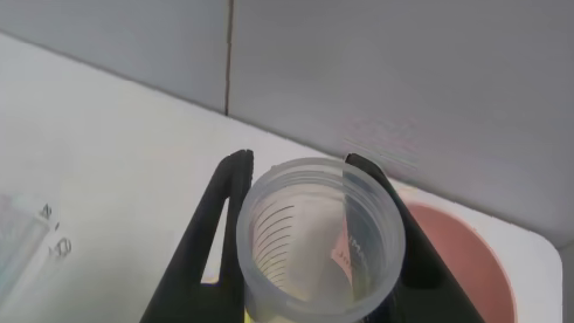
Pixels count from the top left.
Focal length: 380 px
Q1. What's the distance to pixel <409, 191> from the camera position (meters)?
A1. 0.411 meters

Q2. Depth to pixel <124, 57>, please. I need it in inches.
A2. 15.4 inches

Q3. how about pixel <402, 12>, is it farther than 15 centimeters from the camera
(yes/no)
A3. yes

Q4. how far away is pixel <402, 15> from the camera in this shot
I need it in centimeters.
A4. 25.9 centimeters

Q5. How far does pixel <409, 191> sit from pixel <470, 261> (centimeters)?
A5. 10.4 centimeters

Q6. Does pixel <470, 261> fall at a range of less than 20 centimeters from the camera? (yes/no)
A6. no

